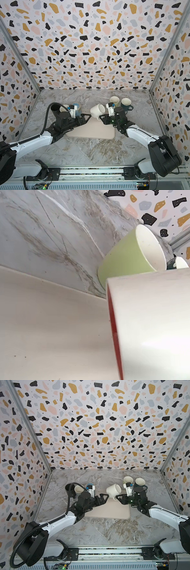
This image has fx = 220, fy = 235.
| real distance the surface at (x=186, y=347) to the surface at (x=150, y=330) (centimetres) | 2.5 |
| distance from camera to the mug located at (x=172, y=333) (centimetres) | 12.3 |
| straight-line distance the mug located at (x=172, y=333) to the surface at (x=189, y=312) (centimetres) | 1.6 |
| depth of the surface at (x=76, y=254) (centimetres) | 38.9 |
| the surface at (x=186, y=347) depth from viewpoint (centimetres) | 12.2 |
